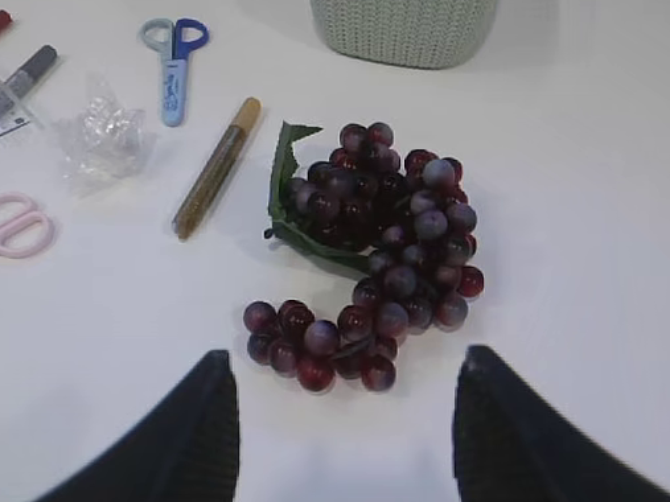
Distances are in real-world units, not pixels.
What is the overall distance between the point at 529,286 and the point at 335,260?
0.12 metres

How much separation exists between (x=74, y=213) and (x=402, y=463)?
258 millimetres

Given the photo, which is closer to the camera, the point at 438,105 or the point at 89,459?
the point at 89,459

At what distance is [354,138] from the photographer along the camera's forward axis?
1.296ft

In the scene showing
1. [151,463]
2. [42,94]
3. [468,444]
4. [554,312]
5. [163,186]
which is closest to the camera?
[151,463]

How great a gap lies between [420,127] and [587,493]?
1.406 ft

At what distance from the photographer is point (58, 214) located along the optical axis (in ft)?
1.39

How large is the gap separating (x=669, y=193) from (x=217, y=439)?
43.6cm

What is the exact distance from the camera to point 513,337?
1.253 feet

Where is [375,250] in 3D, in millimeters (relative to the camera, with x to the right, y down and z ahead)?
(24, 0, 383)

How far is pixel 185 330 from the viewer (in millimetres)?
378

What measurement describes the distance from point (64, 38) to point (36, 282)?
0.24 metres

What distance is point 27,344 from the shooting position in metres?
0.37

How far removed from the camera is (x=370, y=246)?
40.2cm

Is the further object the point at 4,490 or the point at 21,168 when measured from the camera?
the point at 21,168

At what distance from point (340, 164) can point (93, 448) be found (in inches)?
8.17

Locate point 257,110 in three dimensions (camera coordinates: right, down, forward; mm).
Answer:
(-58, -104, 478)

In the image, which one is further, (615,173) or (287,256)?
(615,173)

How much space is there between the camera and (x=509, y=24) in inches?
22.06

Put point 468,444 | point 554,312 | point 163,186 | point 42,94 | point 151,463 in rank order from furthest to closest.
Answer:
point 42,94 > point 163,186 > point 554,312 > point 468,444 > point 151,463

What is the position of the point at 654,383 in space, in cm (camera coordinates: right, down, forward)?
(18.1, 7.5, 36.7)

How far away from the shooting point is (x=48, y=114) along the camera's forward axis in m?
0.48

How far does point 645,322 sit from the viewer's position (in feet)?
1.28
